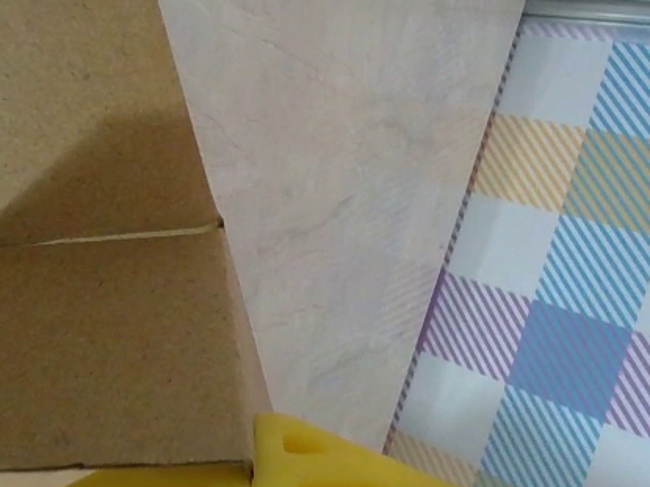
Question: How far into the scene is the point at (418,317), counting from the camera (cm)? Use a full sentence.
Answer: The point at (418,317) has a depth from the camera of 58.1 cm.

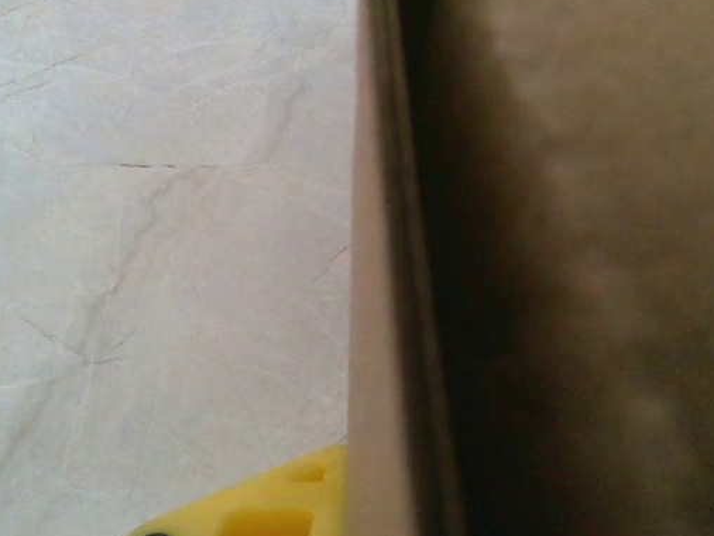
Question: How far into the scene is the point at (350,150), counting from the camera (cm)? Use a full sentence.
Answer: The point at (350,150) has a depth from the camera of 19.8 cm.

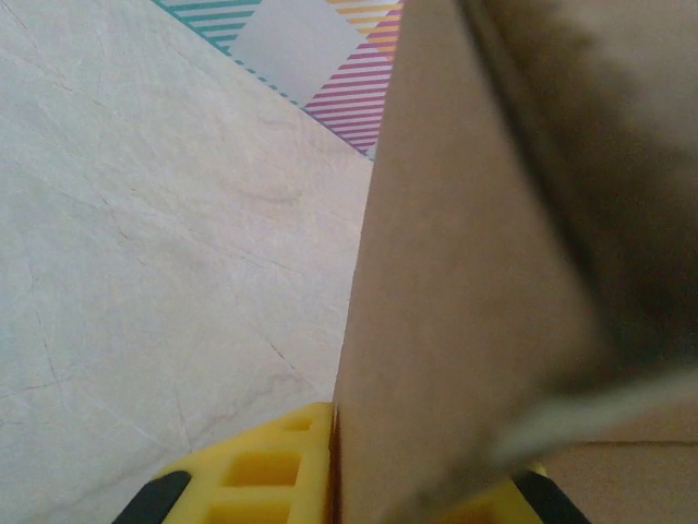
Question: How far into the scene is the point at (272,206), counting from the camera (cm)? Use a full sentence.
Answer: The point at (272,206) has a depth from the camera of 28.4 cm.

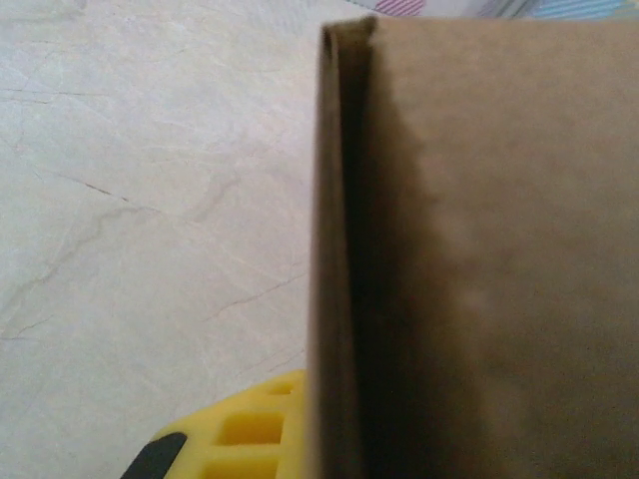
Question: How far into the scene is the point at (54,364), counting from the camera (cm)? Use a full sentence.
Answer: The point at (54,364) has a depth from the camera of 12.5 cm.

